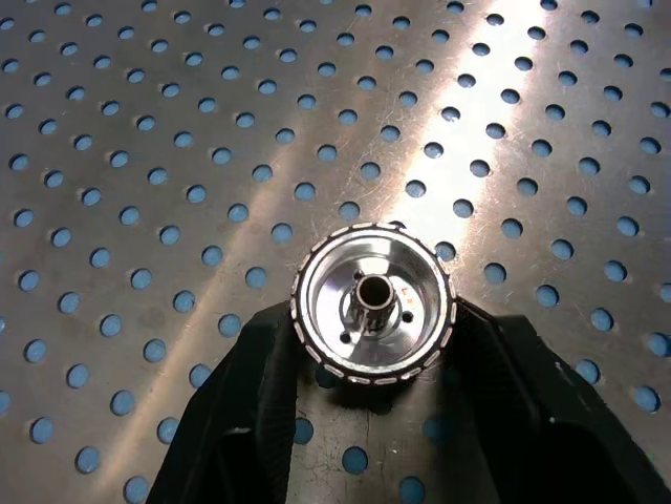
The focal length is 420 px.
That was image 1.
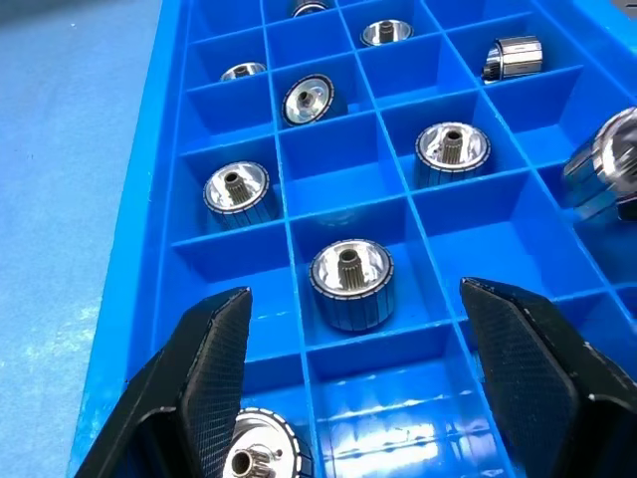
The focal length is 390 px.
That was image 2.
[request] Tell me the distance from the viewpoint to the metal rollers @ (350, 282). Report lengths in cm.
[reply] 15.4
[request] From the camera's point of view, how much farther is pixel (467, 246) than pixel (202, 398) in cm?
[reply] 11.6
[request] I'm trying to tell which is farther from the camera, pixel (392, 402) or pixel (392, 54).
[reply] pixel (392, 54)
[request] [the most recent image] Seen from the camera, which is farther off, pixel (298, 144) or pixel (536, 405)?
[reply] pixel (298, 144)
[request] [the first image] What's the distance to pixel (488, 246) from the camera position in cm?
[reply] 11.5
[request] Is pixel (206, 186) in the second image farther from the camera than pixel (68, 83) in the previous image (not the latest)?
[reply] Yes
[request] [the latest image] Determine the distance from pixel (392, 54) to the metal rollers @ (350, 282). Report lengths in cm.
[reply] 15.3
